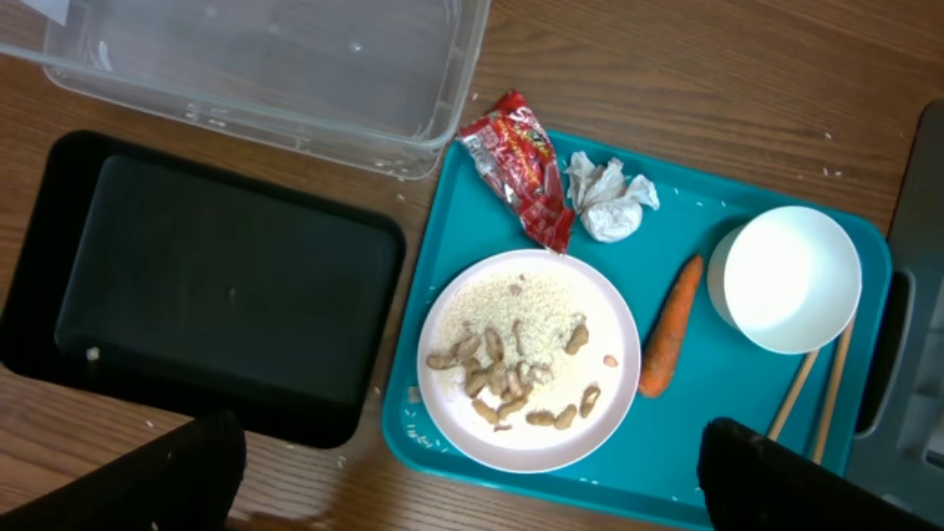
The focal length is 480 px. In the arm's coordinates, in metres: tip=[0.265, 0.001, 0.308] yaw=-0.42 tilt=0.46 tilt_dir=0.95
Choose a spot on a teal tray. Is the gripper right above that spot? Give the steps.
Teal tray: at (634, 480)
Going straight down, the gripper lands at: (436, 307)
Error right in the image ~ 0.179 m
Error up in the image ~ -0.156 m
Image right, in the arm's axes = (cos(yaw), sin(yaw)) = (cos(-0.42), sin(-0.42)) = (0.913, -0.408)
Image up, in the arm's axes = (-sin(yaw), cos(yaw)) = (0.408, 0.913)
Move = error right * image right + error up * image up = 0.179 * (0.913, -0.408) + (-0.156) * (0.408, 0.913) = (0.100, -0.215) m
Goal = tip + move = (0.265, 0.001) + (0.100, -0.215) = (0.365, -0.214) m
Length of the move = sqrt(0.100**2 + (-0.215)**2) = 0.237 m
Lined up (within 0.02 m)? 0.237 >= 0.02, so no
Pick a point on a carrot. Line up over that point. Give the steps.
Carrot: at (664, 347)
Going straight down, the gripper lands at: (436, 307)
Error right in the image ~ 0.191 m
Error up in the image ~ -0.032 m
Image right, in the arm's axes = (cos(yaw), sin(yaw)) = (cos(-0.42), sin(-0.42)) = (0.913, -0.408)
Image up, in the arm's axes = (-sin(yaw), cos(yaw)) = (0.408, 0.913)
Move = error right * image right + error up * image up = 0.191 * (0.913, -0.408) + (-0.032) * (0.408, 0.913) = (0.161, -0.107) m
Goal = tip + move = (0.265, 0.001) + (0.161, -0.107) = (0.426, -0.106) m
Length of the move = sqrt(0.161**2 + (-0.107)**2) = 0.193 m
Lined up before the move (within 0.02 m)? 0.193 >= 0.02, so no
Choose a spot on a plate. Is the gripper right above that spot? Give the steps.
Plate: at (528, 449)
Going straight down, the gripper lands at: (436, 307)
Error right in the image ~ 0.081 m
Error up in the image ~ -0.122 m
Image right, in the arm's axes = (cos(yaw), sin(yaw)) = (cos(-0.42), sin(-0.42)) = (0.913, -0.408)
Image up, in the arm's axes = (-sin(yaw), cos(yaw)) = (0.408, 0.913)
Move = error right * image right + error up * image up = 0.081 * (0.913, -0.408) + (-0.122) * (0.408, 0.913) = (0.024, -0.144) m
Goal = tip + move = (0.265, 0.001) + (0.024, -0.144) = (0.289, -0.143) m
Length of the move = sqrt(0.024**2 + (-0.144)**2) = 0.146 m
Lined up (within 0.02 m)? 0.146 >= 0.02, so no
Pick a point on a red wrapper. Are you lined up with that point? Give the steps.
Red wrapper: at (506, 140)
Going straight down, the gripper lands at: (436, 307)
Error right in the image ~ 0.055 m
Error up in the image ~ 0.135 m
Image right, in the arm's axes = (cos(yaw), sin(yaw)) = (cos(-0.42), sin(-0.42)) = (0.913, -0.408)
Image up, in the arm's axes = (-sin(yaw), cos(yaw)) = (0.408, 0.913)
Move = error right * image right + error up * image up = 0.055 * (0.913, -0.408) + 0.135 * (0.408, 0.913) = (0.105, 0.101) m
Goal = tip + move = (0.265, 0.001) + (0.105, 0.101) = (0.370, 0.102) m
Length of the move = sqrt(0.105**2 + 0.101**2) = 0.146 m
Lined up (within 0.02 m)? 0.146 >= 0.02, so no
